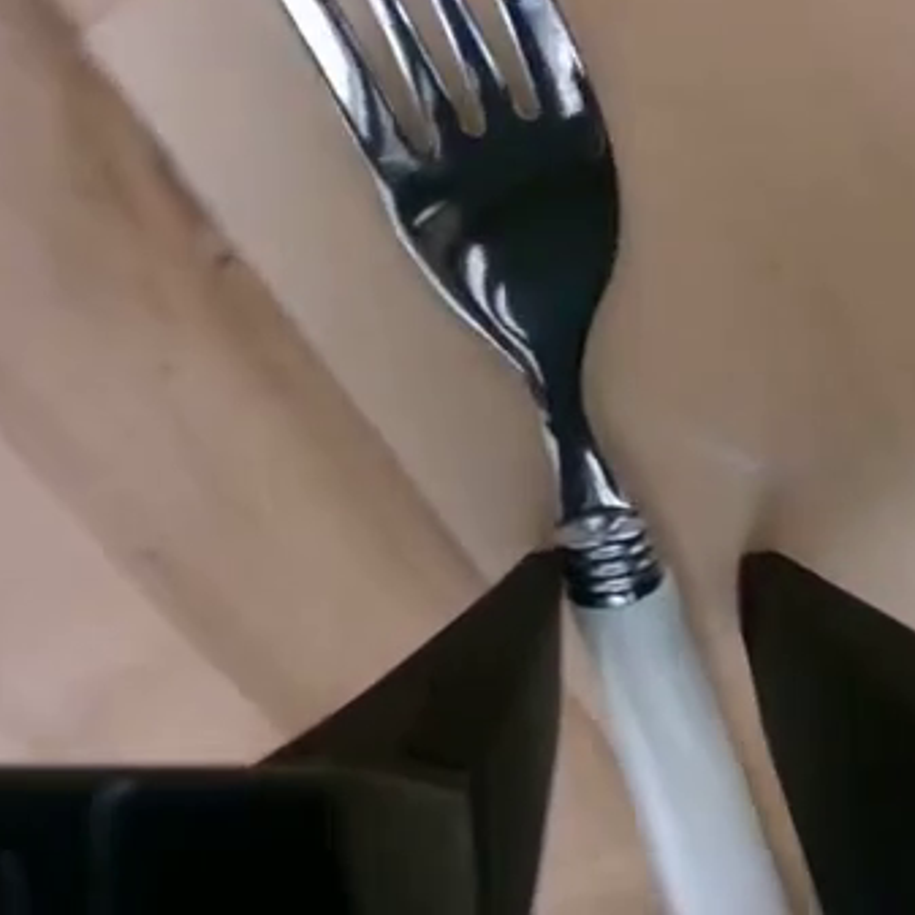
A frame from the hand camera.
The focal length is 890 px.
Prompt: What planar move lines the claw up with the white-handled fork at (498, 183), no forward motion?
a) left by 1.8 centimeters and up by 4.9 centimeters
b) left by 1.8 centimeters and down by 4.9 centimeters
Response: a)

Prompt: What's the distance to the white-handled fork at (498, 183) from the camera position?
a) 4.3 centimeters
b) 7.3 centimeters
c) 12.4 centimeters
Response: b)

